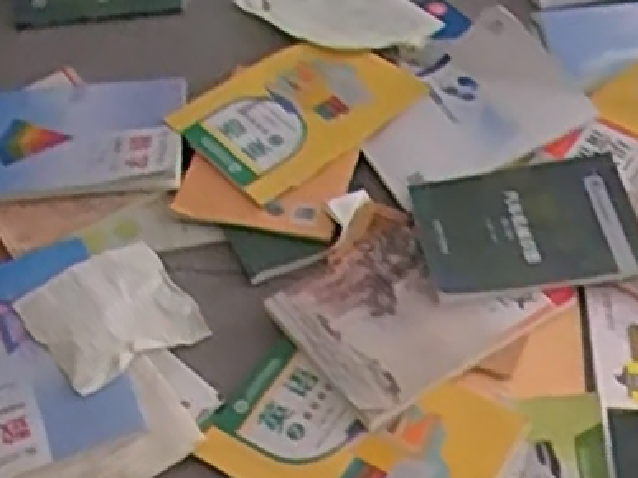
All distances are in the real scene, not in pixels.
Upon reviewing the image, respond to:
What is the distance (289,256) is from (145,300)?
0.17 meters

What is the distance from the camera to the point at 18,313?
1103 mm

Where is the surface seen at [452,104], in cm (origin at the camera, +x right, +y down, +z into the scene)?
(16.5, -16.6, 128.0)

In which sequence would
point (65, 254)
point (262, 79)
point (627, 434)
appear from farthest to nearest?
point (262, 79) > point (65, 254) > point (627, 434)

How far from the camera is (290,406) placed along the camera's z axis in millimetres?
1053

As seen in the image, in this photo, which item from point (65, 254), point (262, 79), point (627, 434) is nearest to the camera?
point (627, 434)

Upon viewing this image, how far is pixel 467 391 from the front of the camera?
105.0cm

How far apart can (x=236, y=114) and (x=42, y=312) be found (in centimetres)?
35.3

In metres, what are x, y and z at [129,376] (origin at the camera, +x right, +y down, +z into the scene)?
(-0.198, 0.144, 1.091)

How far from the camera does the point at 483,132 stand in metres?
1.25

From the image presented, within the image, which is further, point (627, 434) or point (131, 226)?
point (131, 226)

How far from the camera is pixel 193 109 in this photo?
131.5 cm

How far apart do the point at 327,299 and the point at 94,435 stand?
0.922 feet

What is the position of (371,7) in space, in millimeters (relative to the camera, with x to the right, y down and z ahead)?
(77, -339, 1523)

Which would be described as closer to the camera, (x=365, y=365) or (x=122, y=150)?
(x=365, y=365)

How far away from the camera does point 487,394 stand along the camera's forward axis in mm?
1046

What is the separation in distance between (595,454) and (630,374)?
10.6 cm

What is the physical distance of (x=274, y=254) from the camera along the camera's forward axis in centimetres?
117.1

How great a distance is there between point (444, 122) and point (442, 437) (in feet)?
1.38

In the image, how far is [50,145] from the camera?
1.30m

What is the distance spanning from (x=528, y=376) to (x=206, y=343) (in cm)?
34.4

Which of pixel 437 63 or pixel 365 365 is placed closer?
pixel 365 365

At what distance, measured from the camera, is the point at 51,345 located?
1096mm
